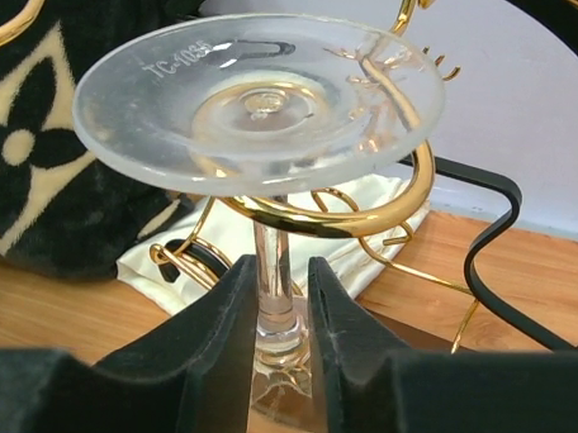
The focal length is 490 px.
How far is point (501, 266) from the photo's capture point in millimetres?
450

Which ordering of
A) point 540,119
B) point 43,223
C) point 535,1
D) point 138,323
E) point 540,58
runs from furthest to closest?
point 540,119
point 540,58
point 138,323
point 43,223
point 535,1

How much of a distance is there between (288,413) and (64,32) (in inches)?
11.97

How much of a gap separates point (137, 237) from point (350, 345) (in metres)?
0.364

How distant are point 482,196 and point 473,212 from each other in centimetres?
1.9

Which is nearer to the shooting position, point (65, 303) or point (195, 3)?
point (195, 3)

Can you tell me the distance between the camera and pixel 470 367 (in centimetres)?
3.4

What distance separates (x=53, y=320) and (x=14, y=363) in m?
0.393

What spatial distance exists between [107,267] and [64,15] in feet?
0.630

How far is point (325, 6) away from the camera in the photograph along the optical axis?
18.11 inches

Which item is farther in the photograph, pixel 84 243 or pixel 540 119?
pixel 540 119

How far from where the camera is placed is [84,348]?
1.215ft

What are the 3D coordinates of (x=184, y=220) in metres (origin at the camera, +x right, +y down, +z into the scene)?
(-0.092, 0.004, 0.438)

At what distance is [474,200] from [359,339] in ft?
1.556

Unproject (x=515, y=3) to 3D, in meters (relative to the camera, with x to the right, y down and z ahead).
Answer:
(0.075, -0.071, 0.159)

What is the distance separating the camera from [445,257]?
456mm

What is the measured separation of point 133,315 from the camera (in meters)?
0.395

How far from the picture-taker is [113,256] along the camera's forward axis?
15.88 inches

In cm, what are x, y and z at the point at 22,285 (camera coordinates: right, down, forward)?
(-22.1, 5.7, 41.5)

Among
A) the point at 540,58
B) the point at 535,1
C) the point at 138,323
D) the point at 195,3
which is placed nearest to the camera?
the point at 535,1

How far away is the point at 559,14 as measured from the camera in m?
0.154

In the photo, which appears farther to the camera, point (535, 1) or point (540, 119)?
point (540, 119)

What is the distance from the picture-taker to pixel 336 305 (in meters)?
0.104
